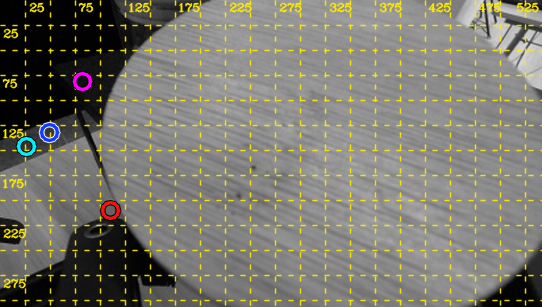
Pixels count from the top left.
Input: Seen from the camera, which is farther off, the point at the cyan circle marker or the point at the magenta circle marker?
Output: the point at the cyan circle marker
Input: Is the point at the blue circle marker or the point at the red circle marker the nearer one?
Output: the point at the red circle marker
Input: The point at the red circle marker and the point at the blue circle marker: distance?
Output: about 119.3 cm
